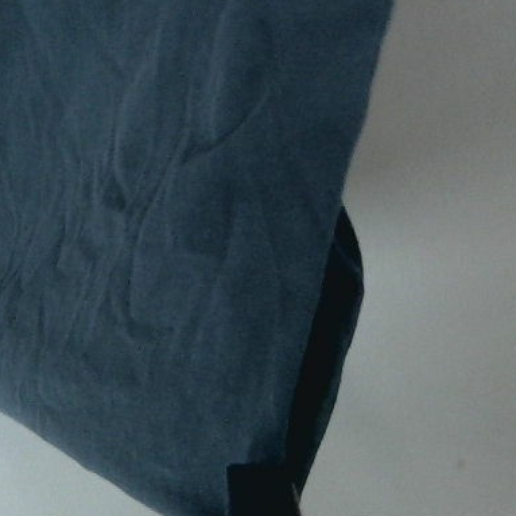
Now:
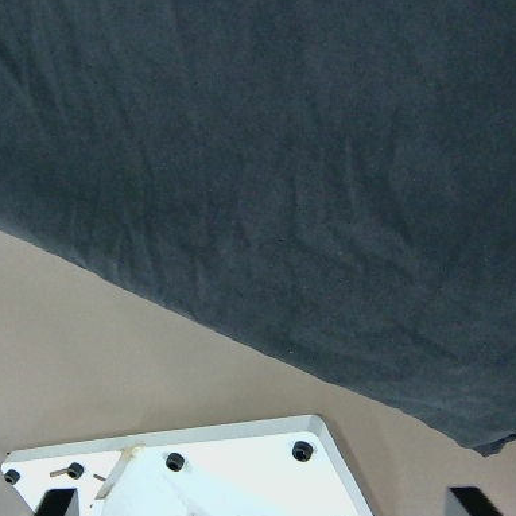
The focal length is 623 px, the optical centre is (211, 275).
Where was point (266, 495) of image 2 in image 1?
out of view
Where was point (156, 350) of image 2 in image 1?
out of view
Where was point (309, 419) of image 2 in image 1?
out of view
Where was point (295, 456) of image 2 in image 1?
out of view
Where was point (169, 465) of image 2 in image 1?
out of view
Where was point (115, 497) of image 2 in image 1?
out of view
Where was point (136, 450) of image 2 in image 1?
out of view
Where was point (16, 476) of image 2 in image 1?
out of view
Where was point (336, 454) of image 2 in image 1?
out of view
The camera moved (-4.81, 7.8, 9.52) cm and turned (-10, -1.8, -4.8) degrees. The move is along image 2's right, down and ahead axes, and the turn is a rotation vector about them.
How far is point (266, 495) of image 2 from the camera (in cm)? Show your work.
Same point in image 1: out of view, so can't triangulate
Estimated depth: about 35.3 cm
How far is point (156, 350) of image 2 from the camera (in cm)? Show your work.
Same point in image 1: out of view, so can't triangulate
Estimated depth: about 34.5 cm
